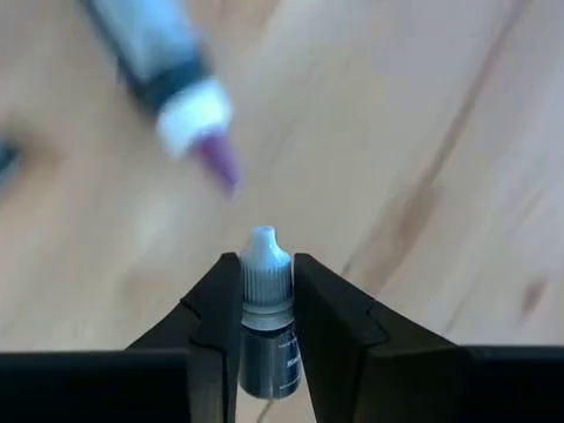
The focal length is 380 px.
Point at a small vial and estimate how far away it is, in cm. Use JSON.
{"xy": [269, 356], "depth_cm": 10.3}
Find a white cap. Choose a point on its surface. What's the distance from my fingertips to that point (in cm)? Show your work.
Where the fingertips would meet: at (274, 275), depth ~ 10.9 cm
White cap: at (196, 112), depth ~ 14.4 cm
Ahead = object depth - fingertip depth = 14.4 - 10.9 = 3.5 cm
Right of the fingertips ~ -2.6 cm
Down from the fingertips ~ -5.5 cm
Straight-line distance = sqrt(ahead**2 + right**2 + down**2) = sqrt(3.5**2 + (-2.6)**2 + (-5.5)**2) = 7.0 cm
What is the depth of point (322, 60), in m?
0.178
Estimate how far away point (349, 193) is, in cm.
17.5
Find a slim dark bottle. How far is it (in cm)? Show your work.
Position in the image: (143, 27)
Edges: (142, 102), (206, 66)
Size in the image = sqrt((206 - 142)**2 + (102 - 66)**2) = 73 px
Real size ~ 2.8 cm
Distance from the camera = focal length * real size / size in the image = 380 * 2.8 / 73 = 14.6 cm
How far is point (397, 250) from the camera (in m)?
0.175
